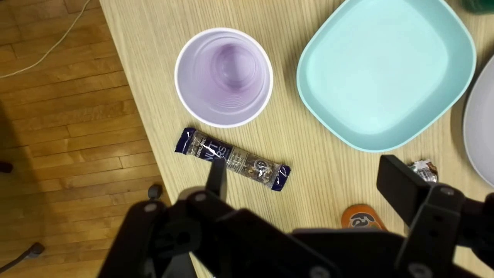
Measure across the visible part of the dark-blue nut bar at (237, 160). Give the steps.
Physical size ≈ 16.6 cm
Opposite edges: (180, 138), (287, 180)
Size in pixels = √((287 - 180)² + (180 - 138)²) = 115 px
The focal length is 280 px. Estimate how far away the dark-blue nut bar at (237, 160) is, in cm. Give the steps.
Distance = focal length · physical size / size in pixels = 280 · 16.6 / 115 = 40.4 cm
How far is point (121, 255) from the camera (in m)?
0.086
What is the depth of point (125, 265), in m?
0.082
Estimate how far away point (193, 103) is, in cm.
29.2
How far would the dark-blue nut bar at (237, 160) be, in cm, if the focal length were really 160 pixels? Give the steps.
Distance = focal length · physical size / size in pixels = 160 · 16.6 / 115 = 23.1 cm
